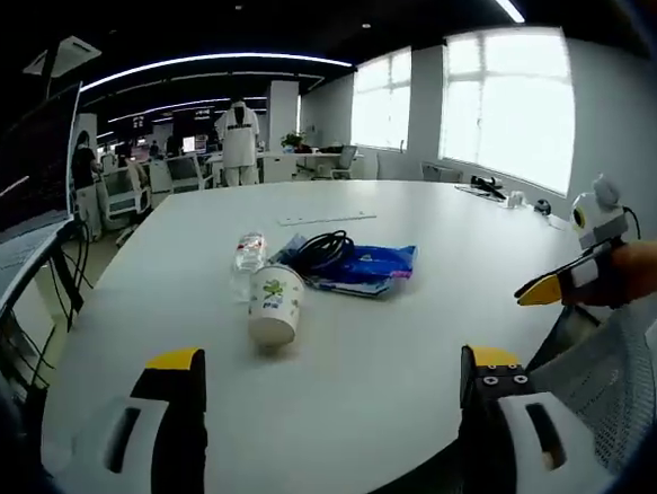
* **less depth (pixel (435, 88) vs pixel (504, 181)):** Pixel (504, 181).
* **point-to-point distance pixel (435, 88)–pixel (286, 151):** 2.454 m.
* **line length pixel (447, 276) to pixel (493, 267):** 0.147 m.
* **camera-to-pixel (286, 151) distance:** 3.546 m.
* **pixel (232, 430) depth (from camera):** 0.152 m.
